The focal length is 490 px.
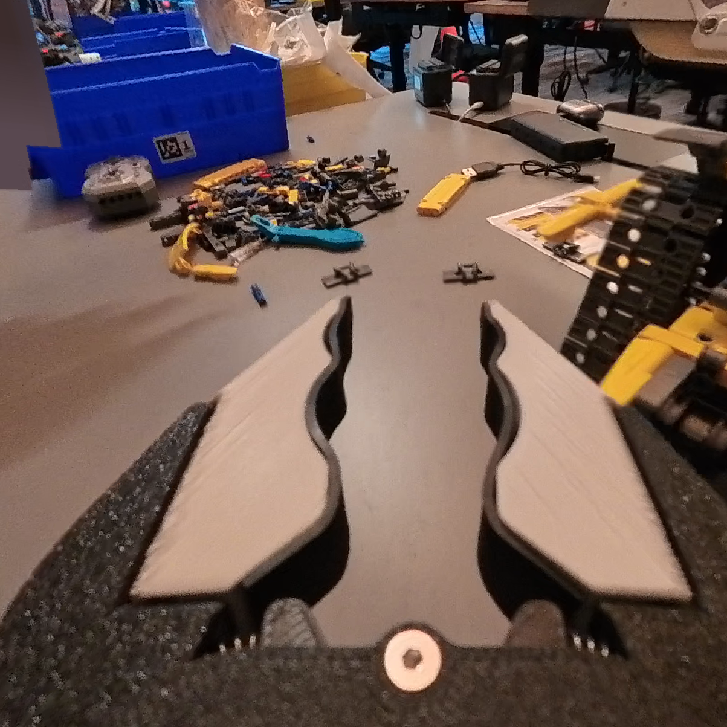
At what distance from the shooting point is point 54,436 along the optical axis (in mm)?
284

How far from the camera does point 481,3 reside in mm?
1992

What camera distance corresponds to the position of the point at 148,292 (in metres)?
0.394

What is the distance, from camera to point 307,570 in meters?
0.071

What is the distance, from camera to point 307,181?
1.714 feet

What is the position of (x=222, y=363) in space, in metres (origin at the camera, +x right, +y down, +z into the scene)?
(-0.084, 0.000, 0.313)

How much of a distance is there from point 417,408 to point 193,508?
0.622 ft

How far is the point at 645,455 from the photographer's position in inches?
3.06

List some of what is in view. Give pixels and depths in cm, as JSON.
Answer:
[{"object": "grey motor block", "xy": [118, 185], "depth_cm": 49.8}, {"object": "yellow beam", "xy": [443, 194], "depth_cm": 46.0}]

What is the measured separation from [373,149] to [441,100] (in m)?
0.227

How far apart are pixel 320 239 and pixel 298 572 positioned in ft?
1.214

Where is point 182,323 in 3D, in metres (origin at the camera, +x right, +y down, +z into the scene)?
(-0.122, -0.028, 0.354)

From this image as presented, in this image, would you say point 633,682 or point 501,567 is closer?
point 633,682

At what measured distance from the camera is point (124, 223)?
51.1 centimetres

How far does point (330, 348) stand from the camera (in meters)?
0.114
